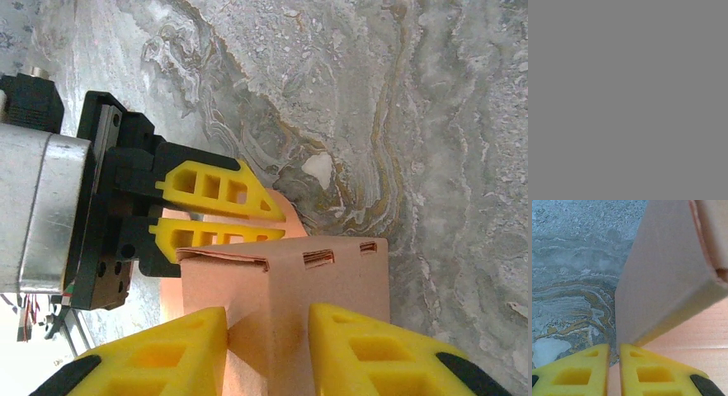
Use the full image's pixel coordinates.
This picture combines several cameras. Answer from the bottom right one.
[request] Should the jaws be shifted right to match up with the box at pixel column 665, row 272? Write 1 for yes and 0 for no.
[reply] 1
